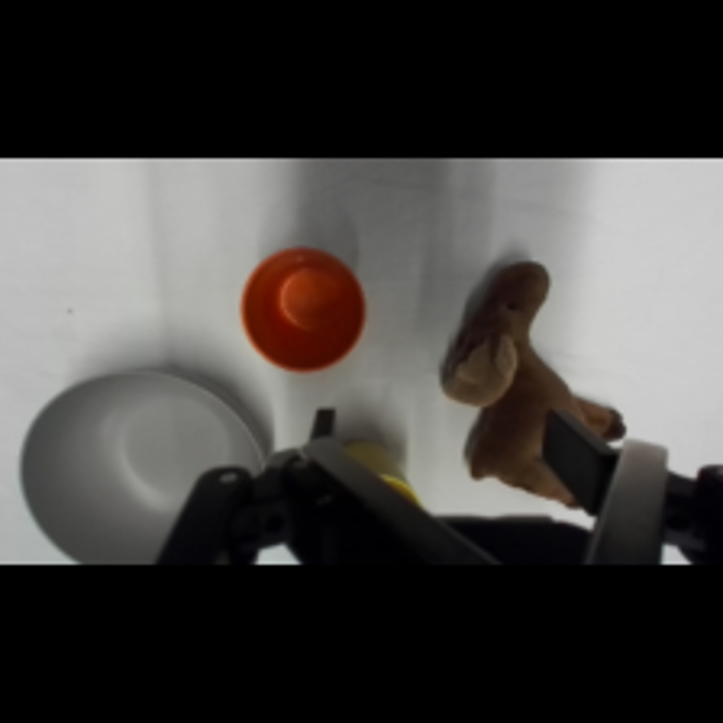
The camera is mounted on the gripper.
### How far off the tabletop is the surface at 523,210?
0.0 cm.

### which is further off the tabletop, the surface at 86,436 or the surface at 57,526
The surface at 57,526.

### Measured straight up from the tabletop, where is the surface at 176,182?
0.0 cm.

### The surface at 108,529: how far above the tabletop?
3.1 cm.

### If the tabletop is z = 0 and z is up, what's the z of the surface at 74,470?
2.8 cm.

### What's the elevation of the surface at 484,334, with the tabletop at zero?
4.1 cm.

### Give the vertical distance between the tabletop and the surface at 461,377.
3.8 cm.

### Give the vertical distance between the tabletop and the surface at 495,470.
3.8 cm.

